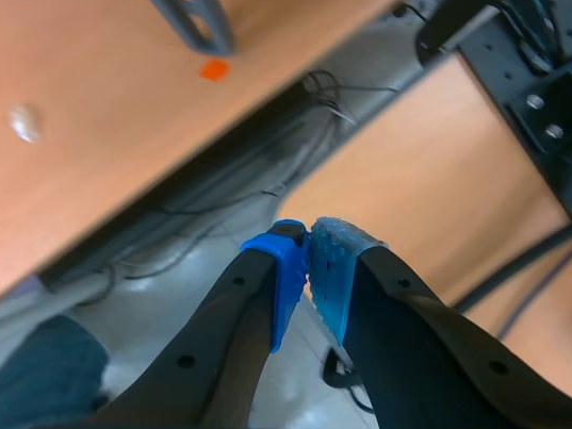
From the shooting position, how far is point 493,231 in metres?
0.39

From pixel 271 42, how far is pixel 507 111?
220mm

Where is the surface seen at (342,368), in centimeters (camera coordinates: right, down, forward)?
(5.8, 15.8, 42.8)

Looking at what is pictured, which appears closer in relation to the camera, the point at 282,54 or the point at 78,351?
the point at 282,54

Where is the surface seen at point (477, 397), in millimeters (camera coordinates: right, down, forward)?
(28, 27, 62)

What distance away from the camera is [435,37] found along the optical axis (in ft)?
1.55

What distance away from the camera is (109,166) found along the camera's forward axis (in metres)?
0.41

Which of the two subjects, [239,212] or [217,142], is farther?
[239,212]

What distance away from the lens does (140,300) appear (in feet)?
3.80

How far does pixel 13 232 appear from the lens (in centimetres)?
41.6

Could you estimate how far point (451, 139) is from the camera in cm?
38.1

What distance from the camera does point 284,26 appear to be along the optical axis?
1.280 ft

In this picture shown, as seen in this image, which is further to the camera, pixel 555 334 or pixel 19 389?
pixel 19 389

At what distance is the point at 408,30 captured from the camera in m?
1.08

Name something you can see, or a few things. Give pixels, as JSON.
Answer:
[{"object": "table leg", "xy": [185, 6]}]

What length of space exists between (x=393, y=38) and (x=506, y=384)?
1147 mm

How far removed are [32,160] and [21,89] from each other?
0.230ft

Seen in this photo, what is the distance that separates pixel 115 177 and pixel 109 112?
6.4cm
